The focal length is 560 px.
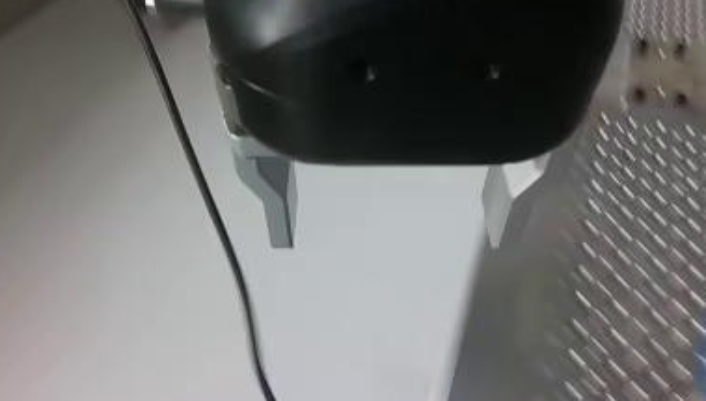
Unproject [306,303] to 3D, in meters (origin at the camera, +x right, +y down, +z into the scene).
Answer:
(-0.029, 0.064, 0.353)

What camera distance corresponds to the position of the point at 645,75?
1.598 ft

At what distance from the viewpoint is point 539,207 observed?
391mm

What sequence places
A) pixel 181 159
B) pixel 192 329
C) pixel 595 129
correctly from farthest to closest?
1. pixel 181 159
2. pixel 595 129
3. pixel 192 329

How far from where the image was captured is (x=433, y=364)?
0.314m

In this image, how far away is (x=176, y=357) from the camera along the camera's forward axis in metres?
0.348

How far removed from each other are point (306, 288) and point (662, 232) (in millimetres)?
231

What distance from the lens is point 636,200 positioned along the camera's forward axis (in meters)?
0.387

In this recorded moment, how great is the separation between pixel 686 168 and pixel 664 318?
0.136m

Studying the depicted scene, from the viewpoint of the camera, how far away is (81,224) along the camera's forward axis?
1.450ft

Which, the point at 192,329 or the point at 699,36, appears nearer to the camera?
the point at 192,329

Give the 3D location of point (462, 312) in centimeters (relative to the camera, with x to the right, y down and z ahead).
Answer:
(6.6, 6.7, 33.7)

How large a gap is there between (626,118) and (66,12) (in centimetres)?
67.2

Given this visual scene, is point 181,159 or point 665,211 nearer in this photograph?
point 665,211

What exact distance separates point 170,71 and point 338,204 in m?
0.270

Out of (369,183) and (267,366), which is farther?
(369,183)

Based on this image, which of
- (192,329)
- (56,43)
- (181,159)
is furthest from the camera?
(56,43)

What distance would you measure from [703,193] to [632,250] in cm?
7.8

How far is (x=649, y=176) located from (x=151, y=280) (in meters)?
0.357

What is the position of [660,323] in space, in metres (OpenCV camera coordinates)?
(0.172, 0.069, 0.318)

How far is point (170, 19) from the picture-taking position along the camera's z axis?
66.8cm

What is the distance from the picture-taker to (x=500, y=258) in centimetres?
36.2

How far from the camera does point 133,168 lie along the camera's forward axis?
481 millimetres
